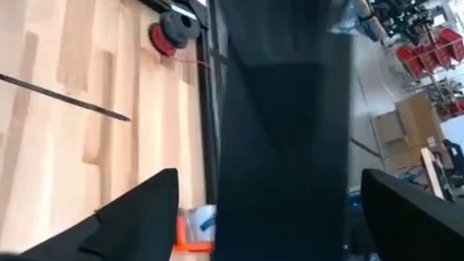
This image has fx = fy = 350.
For the fingertips to be even with the thin black strip at <50, 93>, the arm must advance 336 mm.
Relative to the jaws, the side-to-side position of the thin black strip at <50, 93> is 258 mm to the left.
